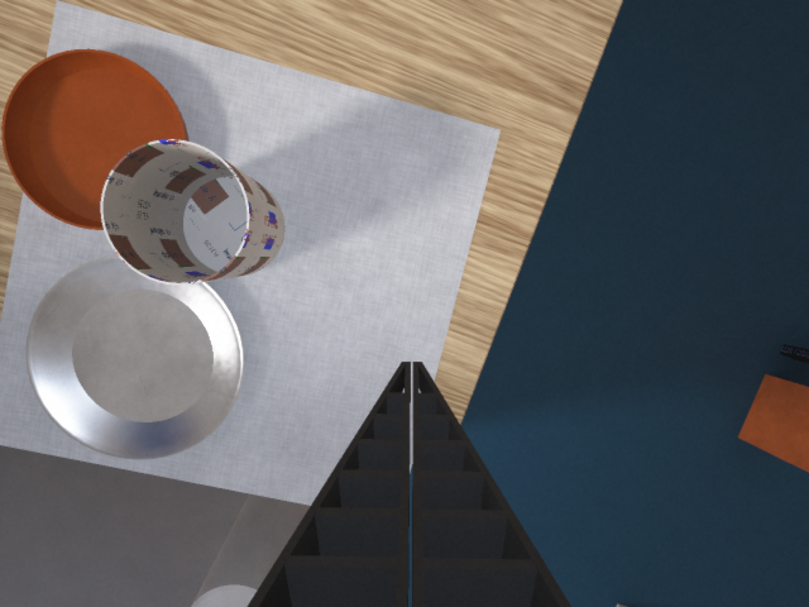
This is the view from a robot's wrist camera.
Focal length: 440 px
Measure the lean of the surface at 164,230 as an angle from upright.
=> 0°
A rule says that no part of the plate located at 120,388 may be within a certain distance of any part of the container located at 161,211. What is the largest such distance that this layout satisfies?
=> 0.3 in
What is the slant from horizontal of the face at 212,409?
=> 20°
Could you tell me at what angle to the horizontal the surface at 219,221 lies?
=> 0°
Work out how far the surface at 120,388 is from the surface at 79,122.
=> 9.3 in
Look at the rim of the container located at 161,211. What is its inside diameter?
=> 3.5 in
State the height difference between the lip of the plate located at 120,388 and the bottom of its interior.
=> 0.4 in
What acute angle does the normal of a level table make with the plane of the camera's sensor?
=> 83°
